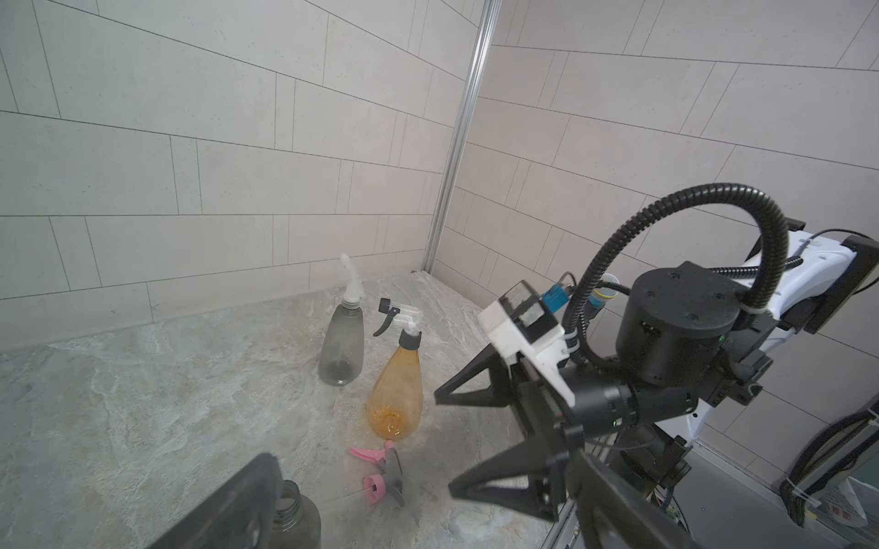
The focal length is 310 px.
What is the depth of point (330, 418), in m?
0.496
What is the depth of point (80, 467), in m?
0.356
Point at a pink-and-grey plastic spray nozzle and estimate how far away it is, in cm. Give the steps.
Position in the image: (382, 483)
Opposite edges: (364, 480), (401, 471)
Apparent span = √((401 - 364)² + (480 - 471)²) = 38 px
Real span ≈ 5.2 cm
Depth = focal length × real span / apparent span = 310 × 5.2 / 38 = 42.4 cm
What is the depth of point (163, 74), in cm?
48.0
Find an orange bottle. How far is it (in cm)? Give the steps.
Position in the image: (395, 403)
Opposite edges: (391, 439), (405, 305)
Apparent span = √((405 - 391)² + (439 - 305)²) = 135 px
Real span ≈ 20.7 cm
Depth = focal length × real span / apparent span = 310 × 20.7 / 135 = 47.5 cm
